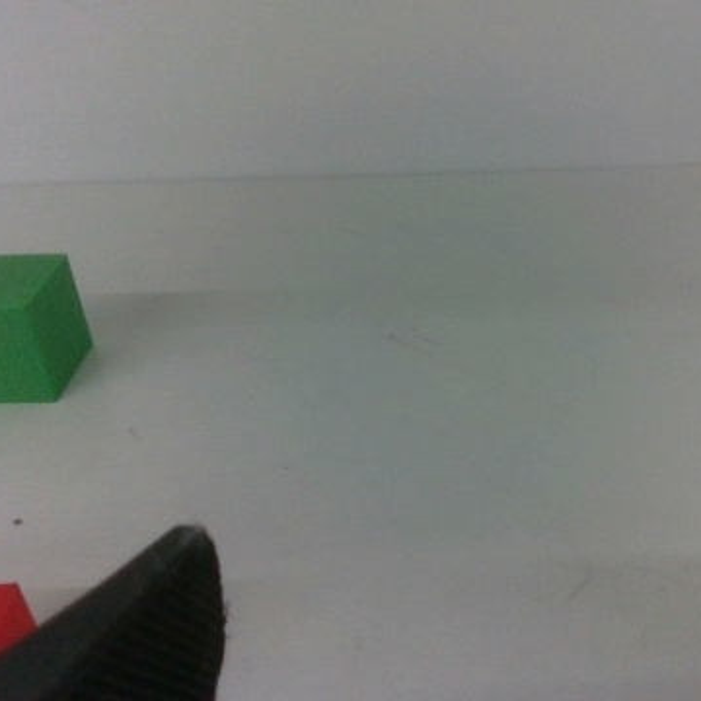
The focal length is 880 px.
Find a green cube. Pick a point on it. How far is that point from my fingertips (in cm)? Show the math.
Where the fingertips would meet: pixel (493, 583), depth ~ 11.9 cm
Green cube: pixel (0, 314), depth ~ 38.4 cm
Ahead = object depth - fingertip depth = 38.4 - 11.9 = 26.5 cm
Right of the fingertips ~ -19.9 cm
Down from the fingertips ~ -4.6 cm
Total distance = sqrt(ahead**2 + right**2 + down**2) = sqrt(26.5**2 + (-19.9)**2 + (-4.6)**2) = 33.5 cm
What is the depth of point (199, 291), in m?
0.479
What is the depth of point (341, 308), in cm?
46.6
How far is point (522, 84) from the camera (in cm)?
60.3
